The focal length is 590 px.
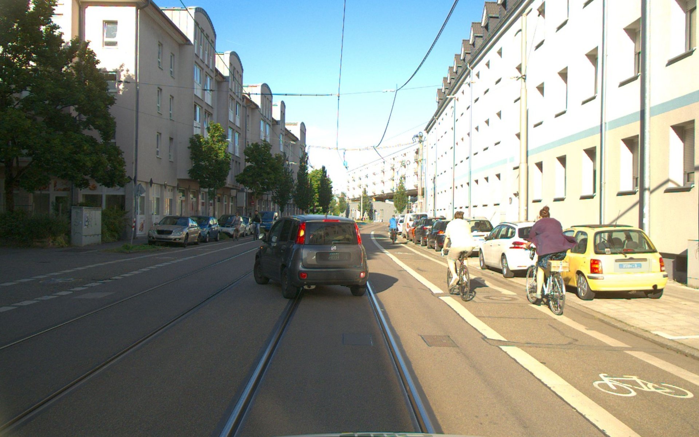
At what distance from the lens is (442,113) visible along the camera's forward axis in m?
52.7

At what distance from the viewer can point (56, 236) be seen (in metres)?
24.1

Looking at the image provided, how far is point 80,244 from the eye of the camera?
25386 millimetres

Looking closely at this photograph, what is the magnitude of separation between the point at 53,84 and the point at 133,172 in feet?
19.3

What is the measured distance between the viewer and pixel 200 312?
367 inches

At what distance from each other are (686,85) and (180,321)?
12559mm

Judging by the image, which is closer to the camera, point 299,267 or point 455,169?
point 299,267

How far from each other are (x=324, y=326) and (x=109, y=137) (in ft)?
74.1

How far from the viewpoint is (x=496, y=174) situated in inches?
1232

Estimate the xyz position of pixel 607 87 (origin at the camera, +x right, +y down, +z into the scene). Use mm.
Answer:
(7749, -3718, 18057)

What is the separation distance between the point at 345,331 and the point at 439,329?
137 cm

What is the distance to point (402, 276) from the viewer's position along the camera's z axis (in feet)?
50.8

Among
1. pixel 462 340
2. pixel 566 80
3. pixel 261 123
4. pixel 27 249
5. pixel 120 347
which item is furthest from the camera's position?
pixel 261 123

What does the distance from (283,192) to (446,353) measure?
206 ft

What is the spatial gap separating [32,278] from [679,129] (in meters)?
16.0

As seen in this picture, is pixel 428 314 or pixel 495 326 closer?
pixel 495 326

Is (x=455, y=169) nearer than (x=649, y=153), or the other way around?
(x=649, y=153)

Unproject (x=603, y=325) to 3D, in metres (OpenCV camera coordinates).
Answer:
(3.92, 1.66, 9.28)

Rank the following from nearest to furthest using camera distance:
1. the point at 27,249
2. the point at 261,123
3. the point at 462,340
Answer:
the point at 462,340
the point at 27,249
the point at 261,123

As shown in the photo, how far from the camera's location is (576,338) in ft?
26.6

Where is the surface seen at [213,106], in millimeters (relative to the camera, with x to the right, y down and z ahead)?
(-11259, -8222, 46713)

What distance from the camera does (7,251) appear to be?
893 inches

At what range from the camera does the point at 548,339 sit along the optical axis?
25.9ft
